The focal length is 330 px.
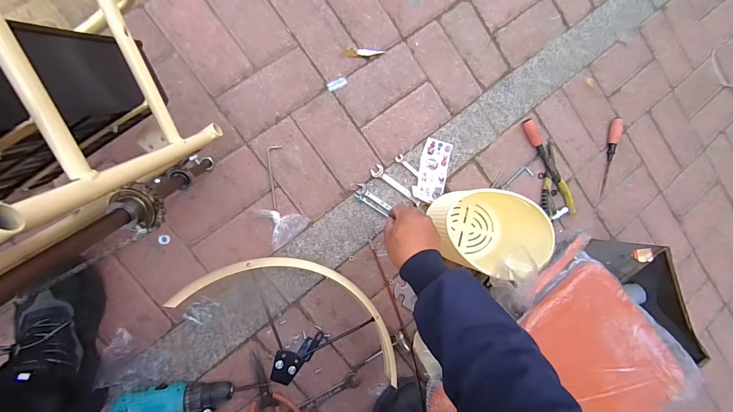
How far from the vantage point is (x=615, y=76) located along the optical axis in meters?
0.860

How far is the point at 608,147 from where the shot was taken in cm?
85.2

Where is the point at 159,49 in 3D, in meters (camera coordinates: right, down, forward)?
(-0.366, -0.278, 0.592)

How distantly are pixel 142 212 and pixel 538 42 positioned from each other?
2.880ft

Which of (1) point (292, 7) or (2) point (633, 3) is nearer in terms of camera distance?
(1) point (292, 7)

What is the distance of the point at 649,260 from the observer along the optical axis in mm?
670

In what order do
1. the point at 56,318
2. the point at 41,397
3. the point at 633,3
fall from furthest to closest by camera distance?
1. the point at 633,3
2. the point at 56,318
3. the point at 41,397

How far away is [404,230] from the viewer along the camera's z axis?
0.514 meters

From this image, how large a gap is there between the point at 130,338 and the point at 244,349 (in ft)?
0.617

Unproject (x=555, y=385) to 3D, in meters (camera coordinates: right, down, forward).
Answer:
(0.194, 0.185, 0.344)

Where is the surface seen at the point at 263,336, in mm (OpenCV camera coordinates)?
(-200, 253, 650)

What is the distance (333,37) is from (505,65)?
0.408 metres

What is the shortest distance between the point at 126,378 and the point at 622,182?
3.854 feet

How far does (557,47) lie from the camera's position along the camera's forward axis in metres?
0.814

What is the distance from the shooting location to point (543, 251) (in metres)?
0.640

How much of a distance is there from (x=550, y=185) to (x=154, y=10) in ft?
2.927

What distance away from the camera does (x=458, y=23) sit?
0.750 meters

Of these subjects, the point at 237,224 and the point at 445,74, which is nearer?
the point at 237,224

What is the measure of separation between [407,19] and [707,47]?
0.870 meters

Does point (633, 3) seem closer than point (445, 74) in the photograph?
No

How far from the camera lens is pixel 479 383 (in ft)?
1.167

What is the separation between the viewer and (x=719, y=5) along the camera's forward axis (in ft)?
2.998

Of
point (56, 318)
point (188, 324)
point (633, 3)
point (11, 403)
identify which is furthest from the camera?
point (633, 3)
